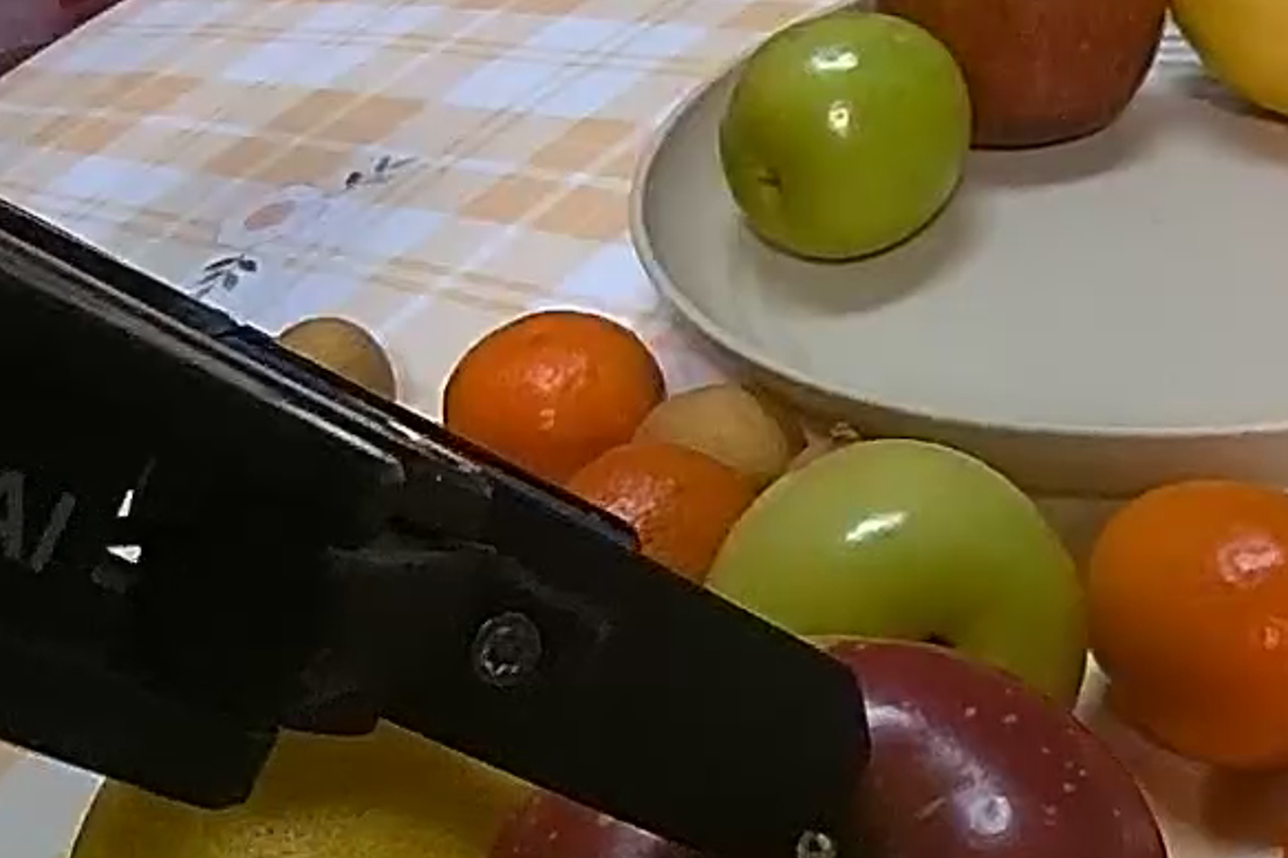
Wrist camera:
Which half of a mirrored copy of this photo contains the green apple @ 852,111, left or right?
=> left
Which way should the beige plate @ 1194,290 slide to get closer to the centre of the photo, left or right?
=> left
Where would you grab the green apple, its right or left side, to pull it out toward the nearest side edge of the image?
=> right
